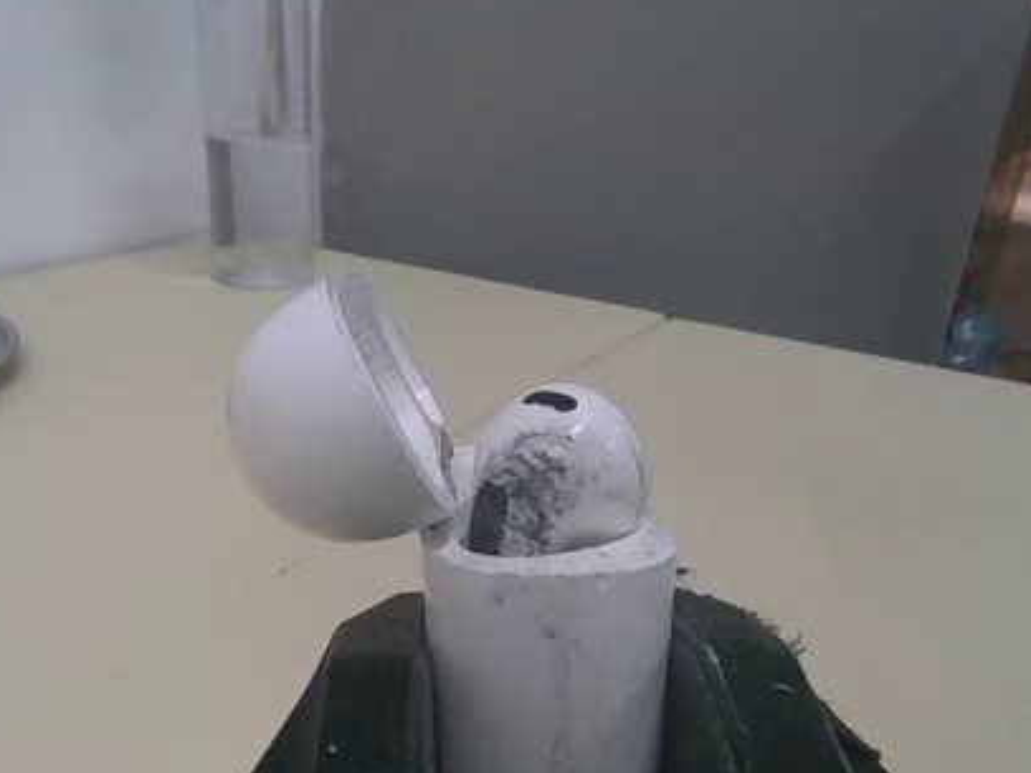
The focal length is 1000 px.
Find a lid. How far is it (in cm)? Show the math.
Pixel: (338, 434)
Endpoints: (277, 312), (389, 536)
Size in the image = sqrt((389 - 277)^2 + (536 - 312)^2) = 250 px
True size: about 2.0 cm
Depth = focal length * true size / size in the image = 1000 * 2.0 / 250 = 8.0 cm
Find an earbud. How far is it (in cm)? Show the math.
Pixel: (563, 485)
Endpoints: (474, 471), (644, 471)
Size in the image = 644 - 474 = 170 px
True size: about 1.3 cm
Depth = focal length * true size / size in the image = 1000 * 1.3 / 170 = 7.6 cm
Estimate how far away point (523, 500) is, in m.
0.077
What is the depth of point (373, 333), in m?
0.080
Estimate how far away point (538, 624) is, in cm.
7.4
